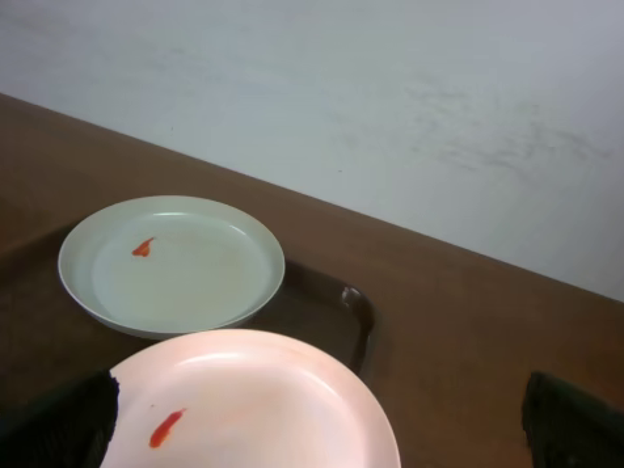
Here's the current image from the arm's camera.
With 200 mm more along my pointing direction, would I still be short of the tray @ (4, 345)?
No.
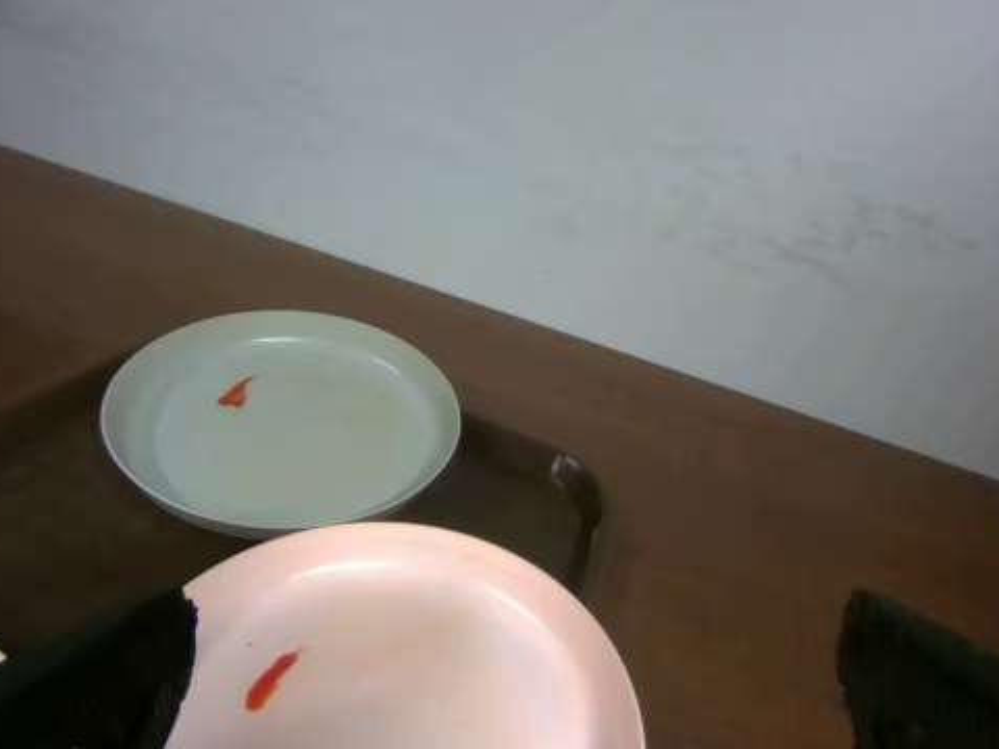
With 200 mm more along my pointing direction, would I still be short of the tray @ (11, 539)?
No.
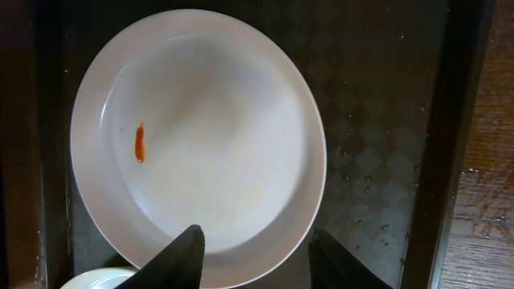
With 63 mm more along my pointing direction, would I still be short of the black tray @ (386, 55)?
Yes.
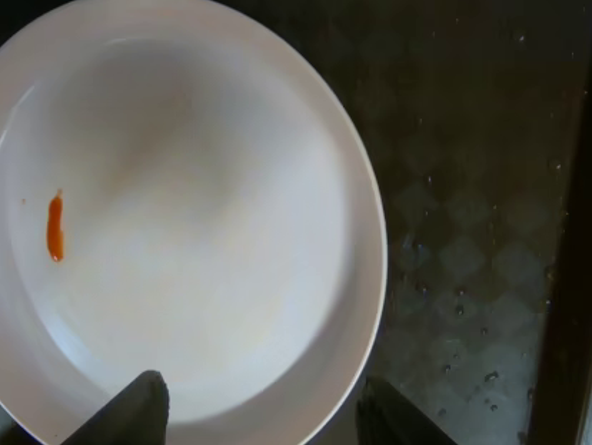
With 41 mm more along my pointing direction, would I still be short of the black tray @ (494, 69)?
Yes.
